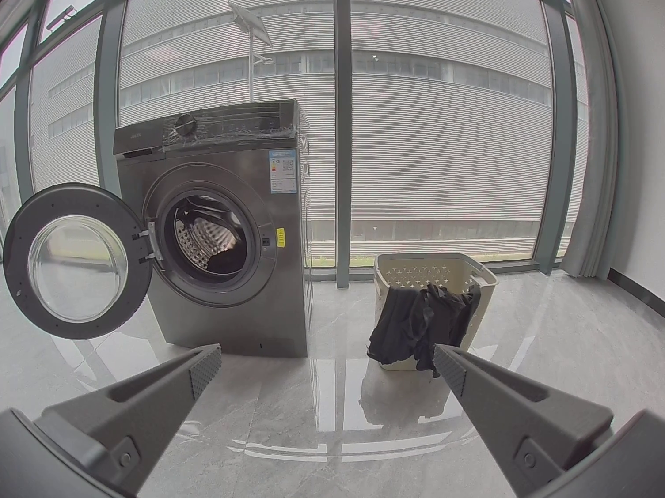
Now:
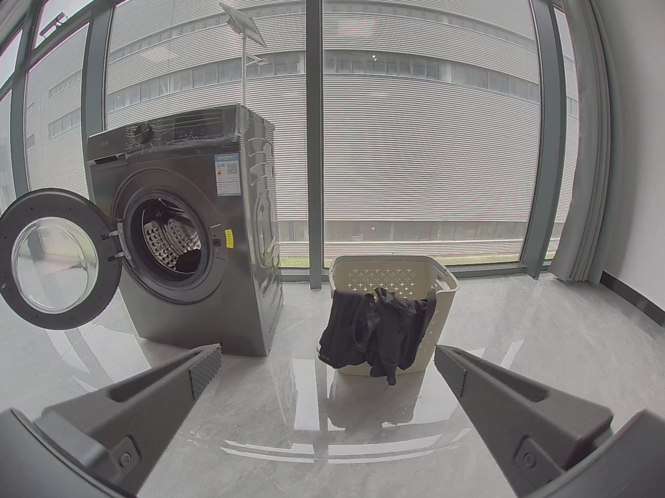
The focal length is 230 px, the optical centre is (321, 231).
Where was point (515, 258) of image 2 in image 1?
[526, 255]
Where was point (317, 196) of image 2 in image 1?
[344, 195]
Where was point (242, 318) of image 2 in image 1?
[286, 319]
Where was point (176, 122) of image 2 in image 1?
[225, 115]
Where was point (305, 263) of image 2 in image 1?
[331, 262]
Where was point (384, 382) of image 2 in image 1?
[428, 375]
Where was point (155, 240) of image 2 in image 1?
[182, 240]
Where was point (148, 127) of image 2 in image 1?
[192, 119]
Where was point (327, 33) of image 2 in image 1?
[355, 34]
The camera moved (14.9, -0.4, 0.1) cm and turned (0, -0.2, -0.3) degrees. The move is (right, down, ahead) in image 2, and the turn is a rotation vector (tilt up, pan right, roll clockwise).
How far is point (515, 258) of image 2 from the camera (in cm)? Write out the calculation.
In image 1: (526, 255)
Lens distortion: too large to triangulate
Depth ~ 134.0 cm
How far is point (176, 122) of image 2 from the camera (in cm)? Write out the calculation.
In image 1: (225, 115)
Lens distortion: too large to triangulate
Depth ~ 51.7 cm
